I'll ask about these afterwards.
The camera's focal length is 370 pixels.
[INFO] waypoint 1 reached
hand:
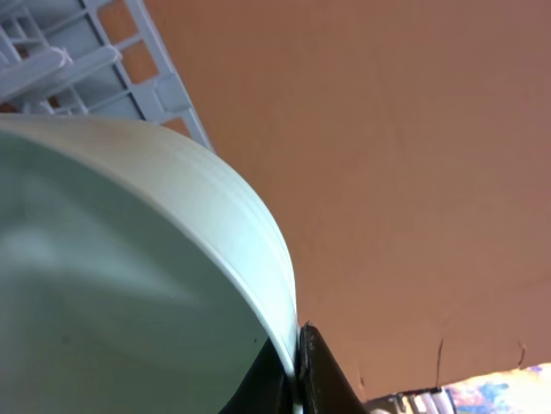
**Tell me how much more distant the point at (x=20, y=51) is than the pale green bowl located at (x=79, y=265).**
0.120 m

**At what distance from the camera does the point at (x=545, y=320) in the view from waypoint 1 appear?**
0.469 m

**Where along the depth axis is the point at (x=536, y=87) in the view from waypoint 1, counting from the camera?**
0.357 m

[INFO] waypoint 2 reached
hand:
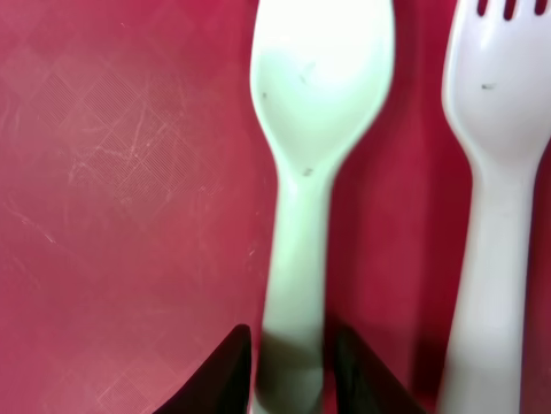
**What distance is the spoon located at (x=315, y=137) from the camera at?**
0.084 m

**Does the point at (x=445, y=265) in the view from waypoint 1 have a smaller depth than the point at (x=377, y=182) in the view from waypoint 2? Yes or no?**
No

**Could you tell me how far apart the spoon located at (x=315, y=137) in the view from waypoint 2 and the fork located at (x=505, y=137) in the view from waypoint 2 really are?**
0.041 m

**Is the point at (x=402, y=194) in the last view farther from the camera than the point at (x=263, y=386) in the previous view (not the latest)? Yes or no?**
Yes

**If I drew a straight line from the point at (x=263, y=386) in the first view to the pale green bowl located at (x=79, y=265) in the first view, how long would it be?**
0.108 m

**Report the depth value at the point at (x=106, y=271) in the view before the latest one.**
0.144 m

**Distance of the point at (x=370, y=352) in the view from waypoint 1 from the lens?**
0.517 m

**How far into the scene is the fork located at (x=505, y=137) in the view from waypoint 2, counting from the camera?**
0.078 m

